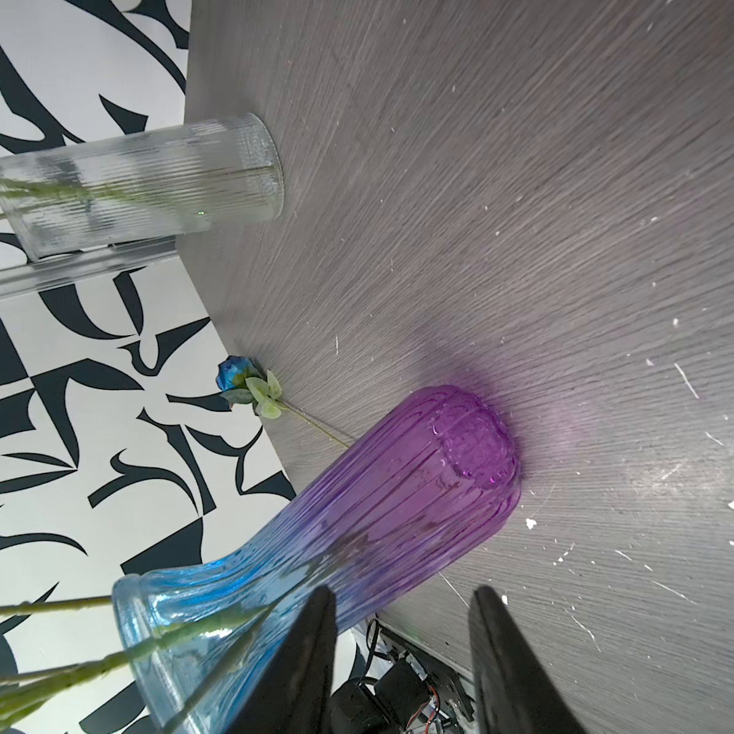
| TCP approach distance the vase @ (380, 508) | 11.5 centimeters. |
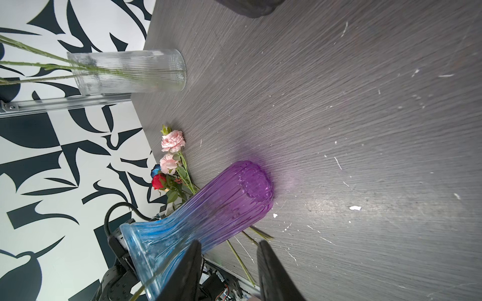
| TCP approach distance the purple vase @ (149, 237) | 7.6 centimeters. |
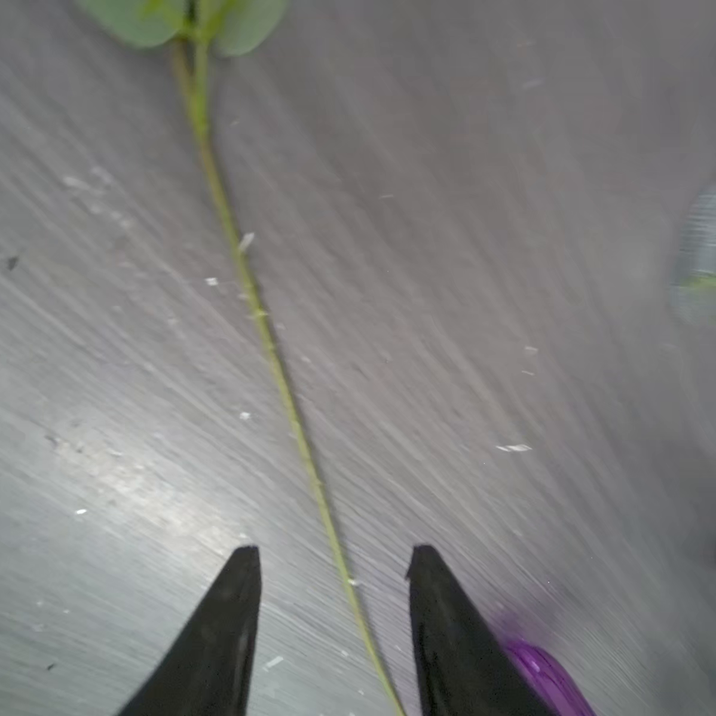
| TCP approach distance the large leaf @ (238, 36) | 10.6 centimeters. |
